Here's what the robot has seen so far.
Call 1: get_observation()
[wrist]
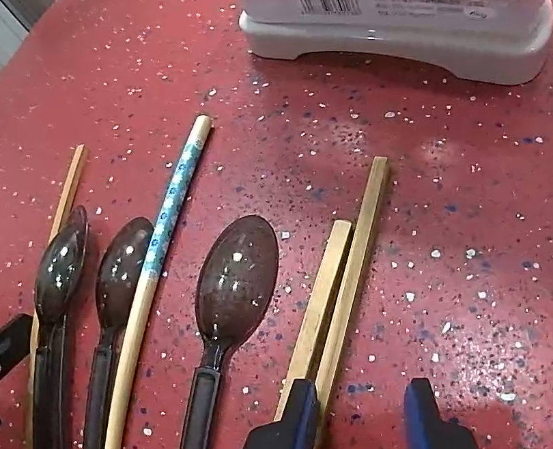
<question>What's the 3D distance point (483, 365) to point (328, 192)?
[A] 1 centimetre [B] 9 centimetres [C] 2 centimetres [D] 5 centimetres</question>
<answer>B</answer>
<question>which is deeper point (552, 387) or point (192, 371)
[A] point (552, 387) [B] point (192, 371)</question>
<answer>B</answer>
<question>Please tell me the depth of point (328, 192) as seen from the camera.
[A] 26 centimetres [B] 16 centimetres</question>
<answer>B</answer>
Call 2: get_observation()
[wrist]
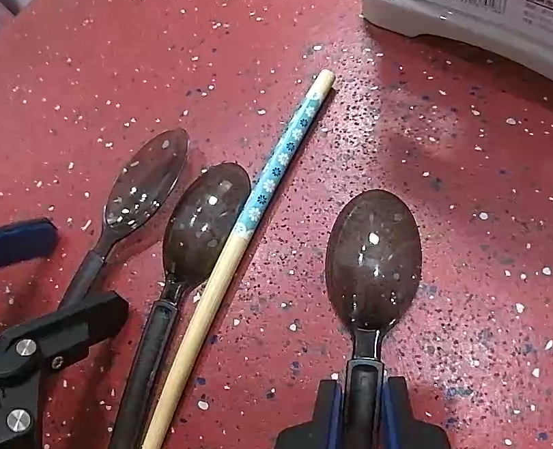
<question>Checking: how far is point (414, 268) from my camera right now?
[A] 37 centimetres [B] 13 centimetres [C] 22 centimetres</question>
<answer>B</answer>
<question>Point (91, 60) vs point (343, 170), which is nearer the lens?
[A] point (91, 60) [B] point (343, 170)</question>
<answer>B</answer>
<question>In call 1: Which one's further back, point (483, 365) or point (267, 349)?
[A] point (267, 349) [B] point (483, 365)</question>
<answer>A</answer>
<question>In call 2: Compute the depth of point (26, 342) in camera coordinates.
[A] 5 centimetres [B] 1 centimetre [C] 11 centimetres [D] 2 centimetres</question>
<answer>C</answer>
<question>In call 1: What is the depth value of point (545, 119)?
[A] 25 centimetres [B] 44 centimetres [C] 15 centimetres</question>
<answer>C</answer>
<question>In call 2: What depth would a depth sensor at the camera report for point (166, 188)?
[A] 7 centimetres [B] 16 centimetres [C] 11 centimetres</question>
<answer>B</answer>
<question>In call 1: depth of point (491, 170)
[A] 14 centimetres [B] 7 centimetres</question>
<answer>A</answer>
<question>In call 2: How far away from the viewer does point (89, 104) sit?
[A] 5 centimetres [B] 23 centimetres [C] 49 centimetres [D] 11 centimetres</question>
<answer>B</answer>
